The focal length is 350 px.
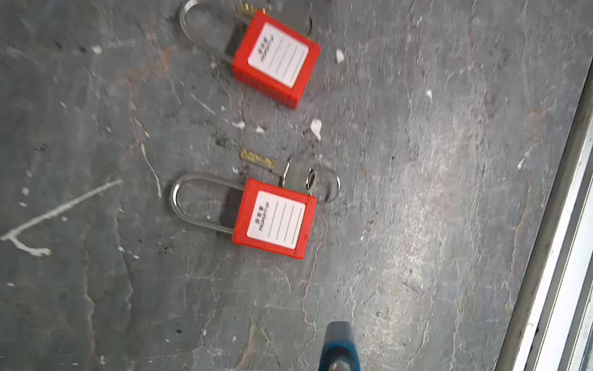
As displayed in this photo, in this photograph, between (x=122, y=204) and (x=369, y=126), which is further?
(x=369, y=126)

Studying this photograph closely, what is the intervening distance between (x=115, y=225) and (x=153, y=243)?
2.4 centimetres

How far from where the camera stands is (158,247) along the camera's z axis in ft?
0.754

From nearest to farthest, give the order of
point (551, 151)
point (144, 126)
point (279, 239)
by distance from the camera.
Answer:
point (279, 239) → point (144, 126) → point (551, 151)

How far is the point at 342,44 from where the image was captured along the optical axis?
0.842 ft

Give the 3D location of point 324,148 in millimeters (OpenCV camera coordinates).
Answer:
(21, -23, 247)

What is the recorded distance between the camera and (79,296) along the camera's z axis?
223mm

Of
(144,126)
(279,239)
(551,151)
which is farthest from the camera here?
(551,151)

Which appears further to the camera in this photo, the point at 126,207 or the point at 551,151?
the point at 551,151

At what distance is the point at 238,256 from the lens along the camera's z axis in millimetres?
233

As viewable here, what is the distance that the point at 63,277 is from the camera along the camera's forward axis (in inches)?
8.80

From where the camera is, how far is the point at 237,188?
9.00 inches

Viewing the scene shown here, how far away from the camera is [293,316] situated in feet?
0.759

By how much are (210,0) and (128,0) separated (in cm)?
4.9

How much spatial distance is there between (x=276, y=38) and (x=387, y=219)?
0.133 meters

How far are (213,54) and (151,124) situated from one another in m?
0.058

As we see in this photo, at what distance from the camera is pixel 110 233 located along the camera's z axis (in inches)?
8.99

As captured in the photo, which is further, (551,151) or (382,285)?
(551,151)

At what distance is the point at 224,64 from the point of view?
24.7 centimetres

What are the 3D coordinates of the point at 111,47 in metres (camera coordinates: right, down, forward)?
(-0.113, -0.078, 0.242)

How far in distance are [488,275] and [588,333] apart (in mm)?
102

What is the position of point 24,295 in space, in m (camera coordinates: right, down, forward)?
(-0.156, 0.061, 0.221)

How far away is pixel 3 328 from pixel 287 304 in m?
0.162
